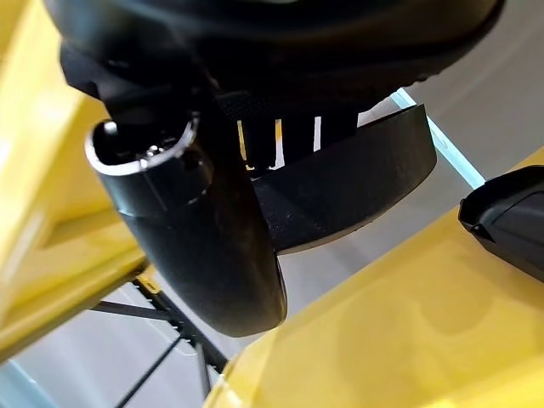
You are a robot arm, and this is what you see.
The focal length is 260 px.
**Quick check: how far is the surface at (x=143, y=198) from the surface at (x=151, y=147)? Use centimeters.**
1.3 centimeters

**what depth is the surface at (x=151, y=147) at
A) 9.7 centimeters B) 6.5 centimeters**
B

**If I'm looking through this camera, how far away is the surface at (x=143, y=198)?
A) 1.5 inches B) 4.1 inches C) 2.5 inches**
C

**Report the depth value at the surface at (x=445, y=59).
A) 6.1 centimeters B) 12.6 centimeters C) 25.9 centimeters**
A

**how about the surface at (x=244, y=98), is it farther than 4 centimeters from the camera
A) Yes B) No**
A

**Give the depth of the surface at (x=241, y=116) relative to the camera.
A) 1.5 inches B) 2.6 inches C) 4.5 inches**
B

